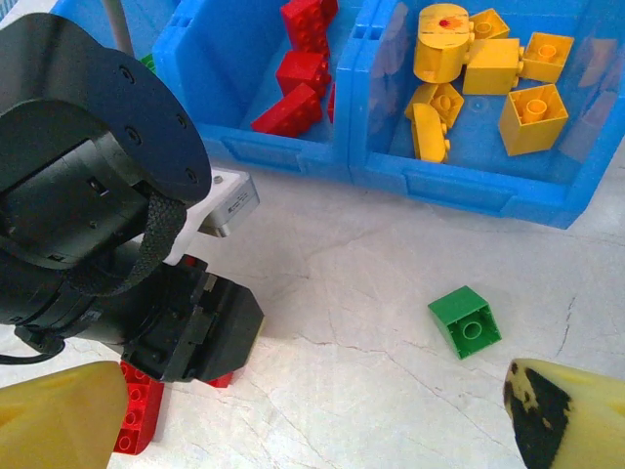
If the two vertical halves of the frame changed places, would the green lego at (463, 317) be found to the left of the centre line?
yes
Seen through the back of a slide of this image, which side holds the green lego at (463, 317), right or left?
left
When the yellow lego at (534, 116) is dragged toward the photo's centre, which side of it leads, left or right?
left
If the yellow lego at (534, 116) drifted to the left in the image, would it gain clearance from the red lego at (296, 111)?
no
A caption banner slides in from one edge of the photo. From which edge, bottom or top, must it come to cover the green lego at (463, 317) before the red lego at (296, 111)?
bottom
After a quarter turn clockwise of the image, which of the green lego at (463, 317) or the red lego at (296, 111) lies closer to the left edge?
the green lego
